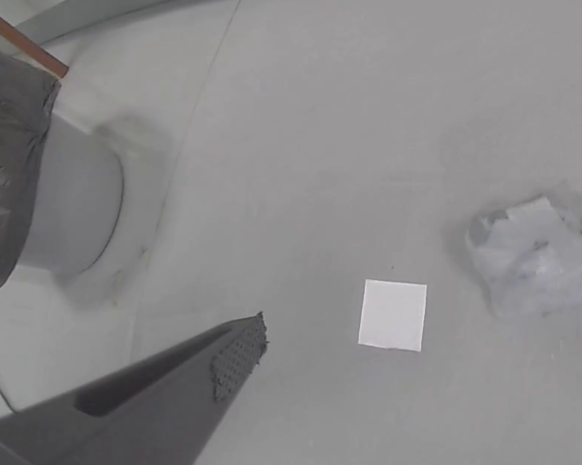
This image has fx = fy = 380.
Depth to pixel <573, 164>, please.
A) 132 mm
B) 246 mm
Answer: B
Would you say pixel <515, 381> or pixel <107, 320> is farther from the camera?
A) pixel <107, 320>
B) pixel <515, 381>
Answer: A
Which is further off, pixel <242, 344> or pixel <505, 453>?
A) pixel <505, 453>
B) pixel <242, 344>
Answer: A
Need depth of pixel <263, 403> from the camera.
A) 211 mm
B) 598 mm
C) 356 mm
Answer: C
